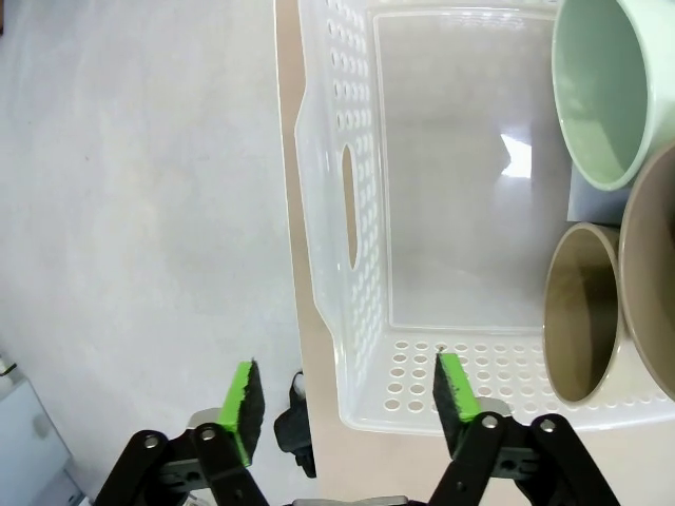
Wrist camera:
Relative to the camera, pixel x=503, y=356 is deeper than the smaller tan cup @ x=582, y=314 by 27 mm.
Relative to the camera, pixel x=141, y=382 is deeper than the mint-green cup @ x=602, y=90 by 1588 mm.
Relative to the camera, pixel x=92, y=419 is deeper than pixel x=44, y=148 by 806 mm.
Relative to the camera, pixel x=22, y=176 is deeper than pixel x=348, y=474 by 1129 mm.
Pixel x=296, y=240 is at a depth of 232 mm.
